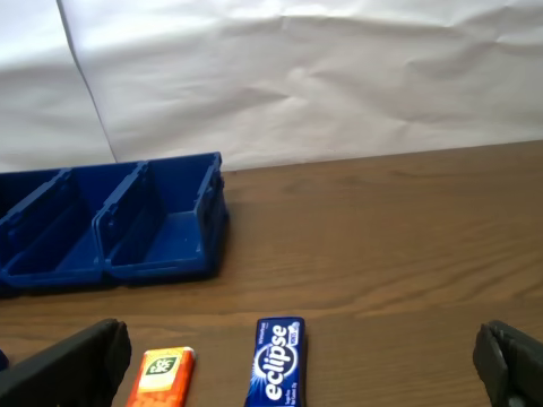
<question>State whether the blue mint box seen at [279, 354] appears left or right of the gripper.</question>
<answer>left</answer>
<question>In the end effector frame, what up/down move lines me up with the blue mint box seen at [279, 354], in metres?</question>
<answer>0.147 down</answer>
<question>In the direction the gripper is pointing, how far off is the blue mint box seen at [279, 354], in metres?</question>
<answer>0.111</answer>
